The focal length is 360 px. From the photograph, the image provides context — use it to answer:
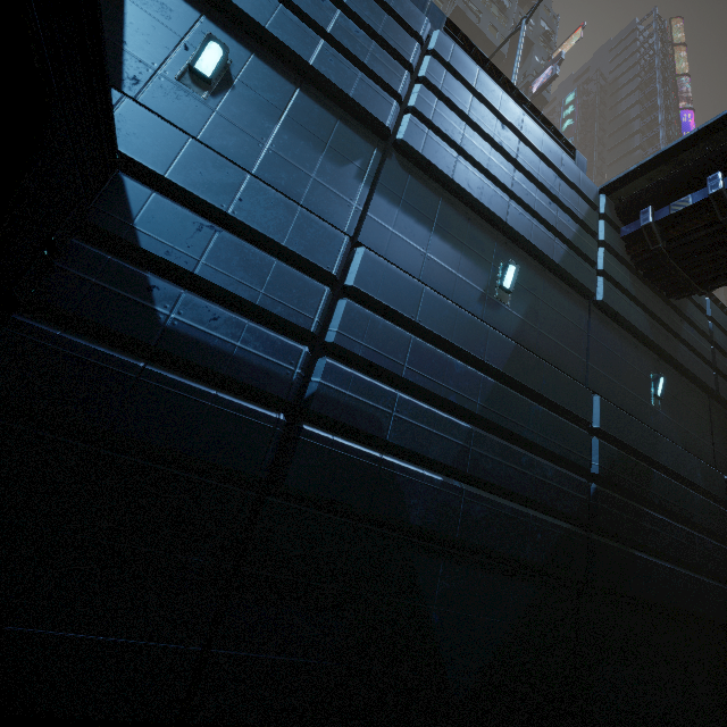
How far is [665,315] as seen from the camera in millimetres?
10195

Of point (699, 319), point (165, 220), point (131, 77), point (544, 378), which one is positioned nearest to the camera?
point (165, 220)

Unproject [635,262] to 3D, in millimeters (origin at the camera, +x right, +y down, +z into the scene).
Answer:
(7338, -2712, 9805)

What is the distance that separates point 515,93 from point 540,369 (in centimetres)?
767

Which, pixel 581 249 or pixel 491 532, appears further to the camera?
pixel 581 249

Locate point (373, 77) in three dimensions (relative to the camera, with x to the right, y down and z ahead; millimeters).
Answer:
(171, -5063, 6441)

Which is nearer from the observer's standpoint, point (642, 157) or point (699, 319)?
point (699, 319)

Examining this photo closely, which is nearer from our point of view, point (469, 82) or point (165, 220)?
point (165, 220)

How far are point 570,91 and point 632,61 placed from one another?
11.3 meters

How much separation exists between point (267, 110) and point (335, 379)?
4.14 meters

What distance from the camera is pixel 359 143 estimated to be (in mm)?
6152

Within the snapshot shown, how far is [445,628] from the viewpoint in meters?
5.01

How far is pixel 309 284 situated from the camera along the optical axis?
4863 mm

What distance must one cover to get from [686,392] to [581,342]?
494 cm

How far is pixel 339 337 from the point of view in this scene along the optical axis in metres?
4.91

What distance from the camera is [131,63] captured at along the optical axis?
4539 millimetres

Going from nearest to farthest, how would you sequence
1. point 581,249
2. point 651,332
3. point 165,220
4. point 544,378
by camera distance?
1. point 165,220
2. point 544,378
3. point 581,249
4. point 651,332

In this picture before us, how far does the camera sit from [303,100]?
227 inches

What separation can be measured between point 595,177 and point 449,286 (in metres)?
53.3

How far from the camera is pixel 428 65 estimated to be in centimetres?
724

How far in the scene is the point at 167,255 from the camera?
13.3 feet

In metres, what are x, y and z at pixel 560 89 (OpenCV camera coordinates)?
(35.95, -50.05, 66.31)

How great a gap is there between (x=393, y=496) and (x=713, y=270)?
10445 mm
